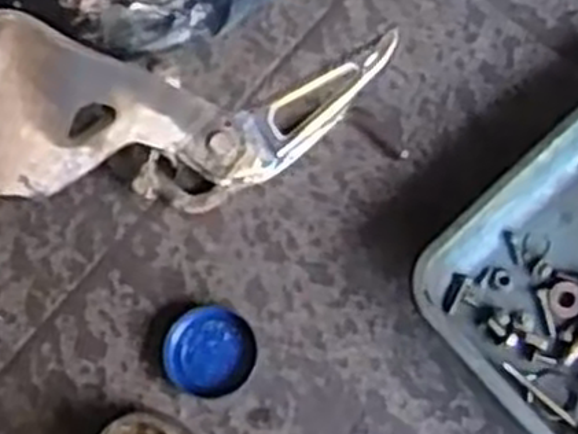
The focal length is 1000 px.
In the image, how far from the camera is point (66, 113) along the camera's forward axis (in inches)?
16.15

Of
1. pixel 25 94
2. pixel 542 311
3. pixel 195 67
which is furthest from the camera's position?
pixel 195 67

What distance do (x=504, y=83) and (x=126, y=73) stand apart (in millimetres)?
347

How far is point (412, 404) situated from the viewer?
0.639 metres

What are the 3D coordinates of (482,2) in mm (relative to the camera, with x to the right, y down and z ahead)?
(137, -152, 707)

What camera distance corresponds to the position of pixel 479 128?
0.686m

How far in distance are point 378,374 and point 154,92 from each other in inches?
11.16

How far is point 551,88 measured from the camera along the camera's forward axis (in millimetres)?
686

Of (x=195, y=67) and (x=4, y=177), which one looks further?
(x=195, y=67)

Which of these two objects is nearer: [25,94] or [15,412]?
[25,94]

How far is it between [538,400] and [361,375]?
0.377 feet

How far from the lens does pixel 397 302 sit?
0.656 metres

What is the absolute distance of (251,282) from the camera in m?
0.673

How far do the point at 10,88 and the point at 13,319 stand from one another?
0.321 metres

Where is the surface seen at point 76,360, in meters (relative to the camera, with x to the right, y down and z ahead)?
(-0.140, 0.095, 0.676)

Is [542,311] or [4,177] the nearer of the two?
[4,177]

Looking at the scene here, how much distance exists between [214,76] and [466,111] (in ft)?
0.580

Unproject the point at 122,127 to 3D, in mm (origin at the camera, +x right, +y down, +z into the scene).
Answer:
(-69, -38, 433)

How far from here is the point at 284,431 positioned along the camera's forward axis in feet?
2.118

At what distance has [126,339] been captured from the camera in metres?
0.676

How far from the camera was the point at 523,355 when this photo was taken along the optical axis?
62.7 centimetres

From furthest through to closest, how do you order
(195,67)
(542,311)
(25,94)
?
(195,67) > (542,311) > (25,94)

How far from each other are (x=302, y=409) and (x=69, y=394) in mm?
154
